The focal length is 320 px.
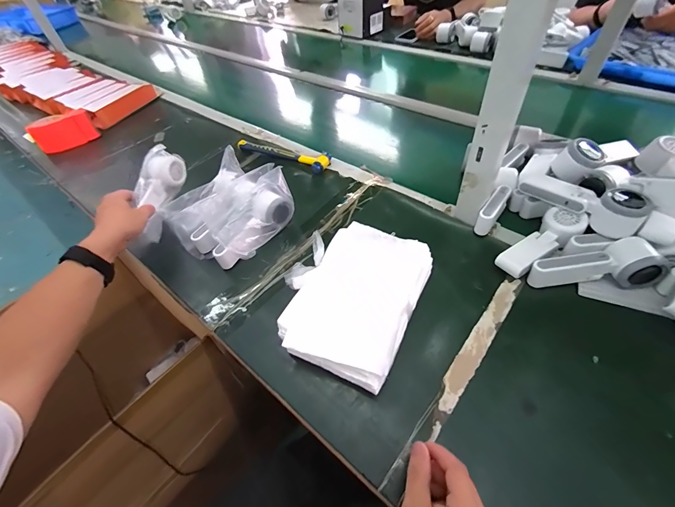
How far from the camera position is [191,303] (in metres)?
0.51

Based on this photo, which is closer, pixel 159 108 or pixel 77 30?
pixel 159 108

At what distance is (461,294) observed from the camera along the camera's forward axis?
48.9 cm

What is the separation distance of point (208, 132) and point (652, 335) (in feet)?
3.25

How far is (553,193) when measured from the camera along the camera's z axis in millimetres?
506

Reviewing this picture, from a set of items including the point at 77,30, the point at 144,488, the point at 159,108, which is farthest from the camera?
the point at 77,30

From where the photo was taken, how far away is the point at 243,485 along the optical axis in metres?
0.56

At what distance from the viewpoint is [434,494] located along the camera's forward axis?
308 millimetres

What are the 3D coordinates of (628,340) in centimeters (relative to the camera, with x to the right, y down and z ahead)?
(38.0, 11.4, 42.0)

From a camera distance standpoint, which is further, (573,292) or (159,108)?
(159,108)

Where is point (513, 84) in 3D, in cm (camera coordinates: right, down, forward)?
(21.6, -20.7, 39.5)

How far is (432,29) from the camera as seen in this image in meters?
1.16

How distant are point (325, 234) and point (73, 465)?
51.5cm

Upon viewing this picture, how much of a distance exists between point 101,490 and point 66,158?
31.45 inches

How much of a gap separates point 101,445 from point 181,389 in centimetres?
12.8

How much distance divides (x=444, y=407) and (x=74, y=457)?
0.54 meters

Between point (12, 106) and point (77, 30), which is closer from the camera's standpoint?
point (12, 106)

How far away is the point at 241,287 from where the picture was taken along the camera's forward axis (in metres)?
0.53

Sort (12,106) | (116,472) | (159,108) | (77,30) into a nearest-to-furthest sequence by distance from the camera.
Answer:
1. (116,472)
2. (159,108)
3. (12,106)
4. (77,30)

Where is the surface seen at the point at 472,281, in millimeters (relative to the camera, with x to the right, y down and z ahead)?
(209, 43, 498)

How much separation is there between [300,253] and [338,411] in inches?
10.34

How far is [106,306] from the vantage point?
2.708ft

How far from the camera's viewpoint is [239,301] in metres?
0.51
